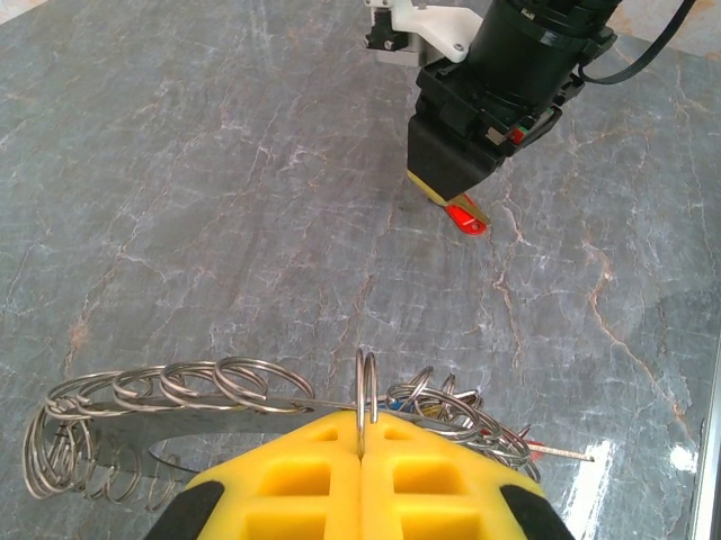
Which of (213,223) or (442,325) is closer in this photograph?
(442,325)

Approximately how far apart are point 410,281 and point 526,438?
0.394 feet

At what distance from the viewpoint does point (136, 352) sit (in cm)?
27.3

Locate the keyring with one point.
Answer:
(242, 380)

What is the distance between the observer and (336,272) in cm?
30.9

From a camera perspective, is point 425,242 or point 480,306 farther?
point 425,242

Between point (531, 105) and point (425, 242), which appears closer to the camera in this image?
point (531, 105)

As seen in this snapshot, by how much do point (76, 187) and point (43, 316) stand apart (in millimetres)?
113

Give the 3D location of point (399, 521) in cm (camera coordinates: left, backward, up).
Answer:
(-0.6, -5.6, -3.2)

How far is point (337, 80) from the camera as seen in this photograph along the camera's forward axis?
42.5 cm

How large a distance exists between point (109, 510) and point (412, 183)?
0.291m

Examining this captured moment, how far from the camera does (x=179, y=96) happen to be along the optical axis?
40.5 centimetres

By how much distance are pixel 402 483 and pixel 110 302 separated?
27.7 centimetres

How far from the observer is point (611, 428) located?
0.258m

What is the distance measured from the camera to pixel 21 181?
34.4 centimetres

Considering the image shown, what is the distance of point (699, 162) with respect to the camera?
0.381 metres

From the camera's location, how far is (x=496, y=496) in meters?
0.061

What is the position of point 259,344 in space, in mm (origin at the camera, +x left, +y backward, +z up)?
(60, -279, -46)
